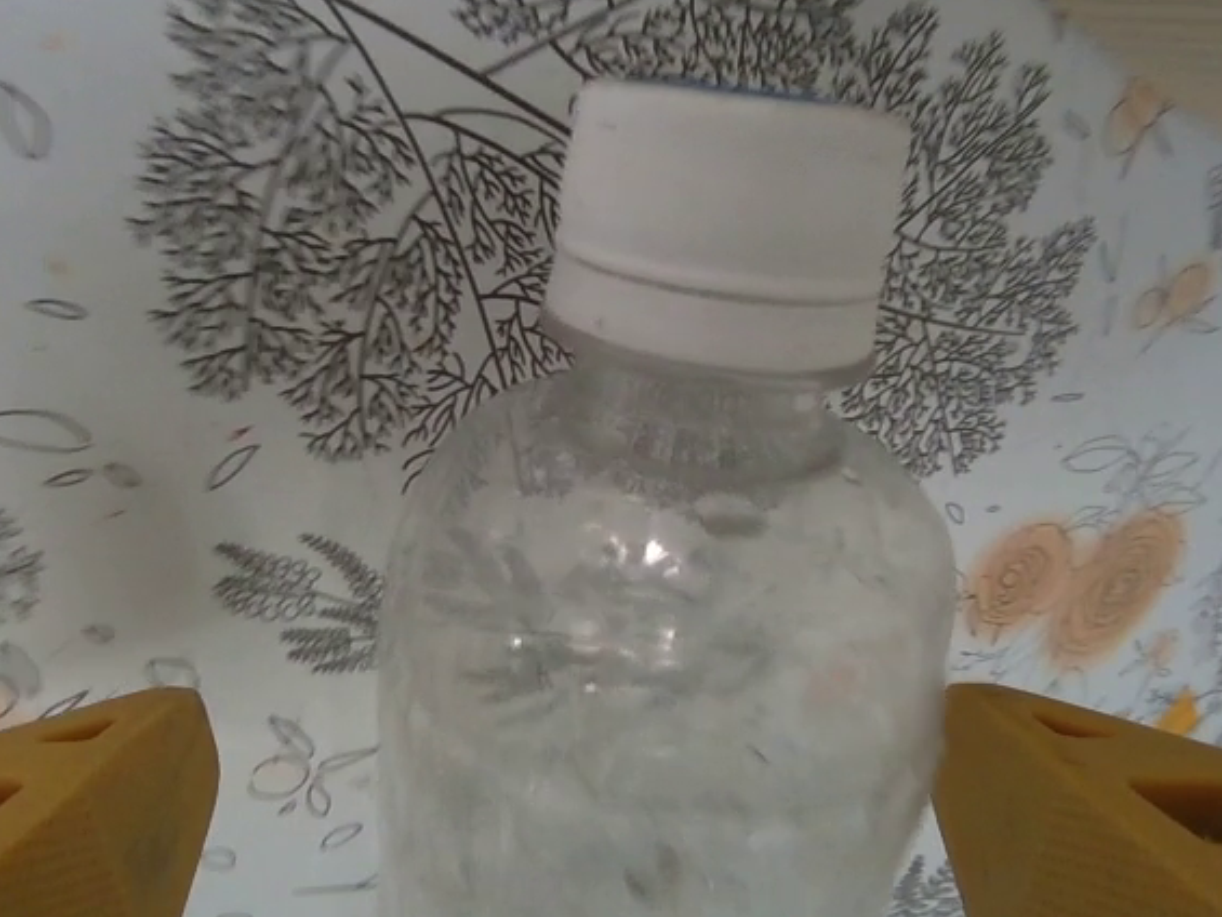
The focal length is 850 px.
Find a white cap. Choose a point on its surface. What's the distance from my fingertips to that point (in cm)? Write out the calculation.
Where the fingertips would meet: pixel (571, 730), depth ≈ 9.4 cm
White cap: pixel (725, 236), depth ≈ 6.7 cm
Ahead = object depth − fingertip depth = 6.7 − 9.4 = -2.7 cm
Right of the fingertips ≈ 1.2 cm
Down from the fingertips ≈ -4.8 cm
Total distance = √(ahead² + right² + down²) = √((-2.7)² + 1.2² + (-4.8)²) = 5.6 cm
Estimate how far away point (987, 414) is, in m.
0.159
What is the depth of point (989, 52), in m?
0.125
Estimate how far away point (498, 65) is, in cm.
9.6
